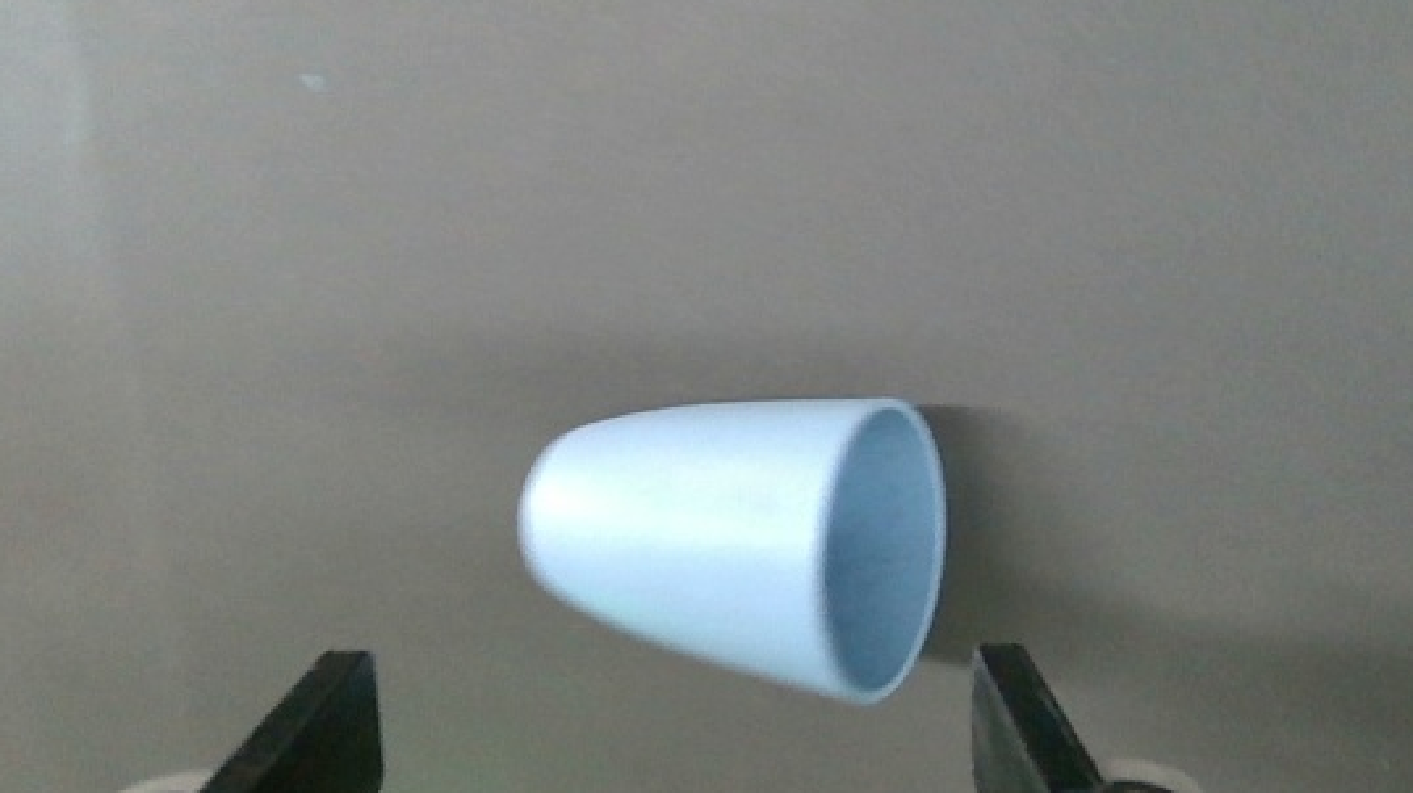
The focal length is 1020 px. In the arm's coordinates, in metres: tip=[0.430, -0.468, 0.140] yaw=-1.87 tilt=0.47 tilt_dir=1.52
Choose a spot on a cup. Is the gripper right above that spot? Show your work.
Cup: at (762, 539)
Spot straight below the gripper: (917, 467)
Error right in the image ≈ -0.024 m
Error up in the image ≈ -0.005 m
Image right, in the arm's axes = (cos(yaw), sin(yaw)) = (cos(-1.87), sin(-1.87)) = (-0.295, -0.956)
Image up, in the arm's axes = (-sin(yaw), cos(yaw)) = (0.956, -0.295)
Move = error right × image right + error up × image up = -0.024 × (-0.295, -0.956) + (-0.005) × (0.956, -0.295) = (0.002, 0.024) m
Goal = tip + move = (0.430, -0.468) + (0.002, 0.024) = (0.432, -0.444) m
Length of the move = √(0.002² + 0.024²) = 0.024 m
Lined up (within 0.02 m)? 0.024 ≥ 0.02, so no
